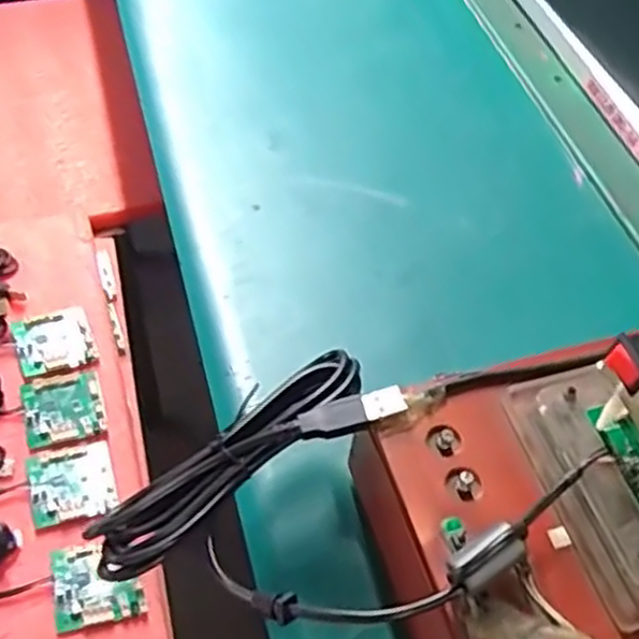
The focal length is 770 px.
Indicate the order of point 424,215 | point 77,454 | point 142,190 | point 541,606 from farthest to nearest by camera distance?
point 142,190 > point 77,454 > point 424,215 > point 541,606

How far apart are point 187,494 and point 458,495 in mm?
119

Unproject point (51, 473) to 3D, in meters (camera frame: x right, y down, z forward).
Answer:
(-0.203, 0.116, 0.586)

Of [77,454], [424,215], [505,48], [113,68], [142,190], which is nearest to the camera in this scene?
[424,215]

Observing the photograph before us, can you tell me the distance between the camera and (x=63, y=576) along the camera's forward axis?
0.538 meters

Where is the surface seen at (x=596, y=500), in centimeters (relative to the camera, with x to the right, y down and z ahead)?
(11.3, 7.4, 31.2)

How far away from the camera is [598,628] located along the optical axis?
11.82 inches

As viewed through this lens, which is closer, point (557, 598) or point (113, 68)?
point (557, 598)

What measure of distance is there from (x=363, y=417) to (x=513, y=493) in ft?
0.242

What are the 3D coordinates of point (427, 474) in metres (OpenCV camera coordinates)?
(0.048, 0.068, 0.338)

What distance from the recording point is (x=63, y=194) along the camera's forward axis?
34.67 inches

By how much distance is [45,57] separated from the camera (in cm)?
109.5

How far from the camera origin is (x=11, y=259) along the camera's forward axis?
0.693m

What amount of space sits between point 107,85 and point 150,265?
1.543 feet

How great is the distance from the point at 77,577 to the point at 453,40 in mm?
546

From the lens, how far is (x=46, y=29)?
1120mm

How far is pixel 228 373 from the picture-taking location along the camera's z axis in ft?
1.498

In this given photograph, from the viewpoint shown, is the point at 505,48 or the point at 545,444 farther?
the point at 505,48

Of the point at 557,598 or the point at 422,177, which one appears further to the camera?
the point at 422,177

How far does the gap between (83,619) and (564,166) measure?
470 millimetres

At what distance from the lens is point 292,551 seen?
0.399 m

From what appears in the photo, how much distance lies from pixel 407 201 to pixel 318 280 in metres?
0.099

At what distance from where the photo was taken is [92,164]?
0.905 meters
